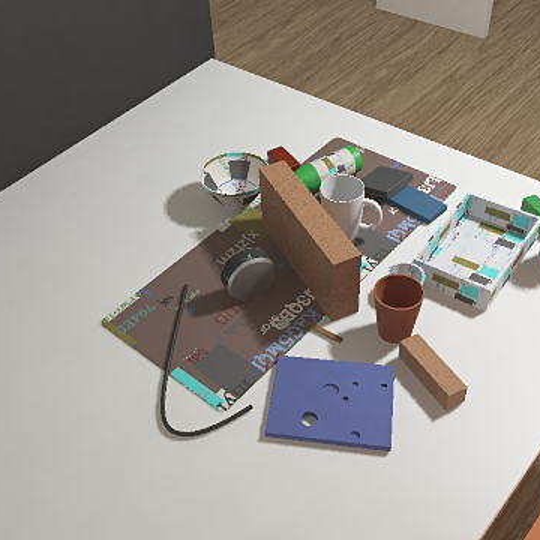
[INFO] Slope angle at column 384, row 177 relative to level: 15°
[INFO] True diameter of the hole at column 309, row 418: 2.3 cm
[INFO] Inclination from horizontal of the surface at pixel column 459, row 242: 0°
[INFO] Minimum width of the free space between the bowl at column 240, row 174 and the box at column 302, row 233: 1.9 cm
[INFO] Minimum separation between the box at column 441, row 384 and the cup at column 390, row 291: 1.3 cm
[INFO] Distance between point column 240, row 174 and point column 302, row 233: 28.6 cm
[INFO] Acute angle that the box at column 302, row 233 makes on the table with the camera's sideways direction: 65°
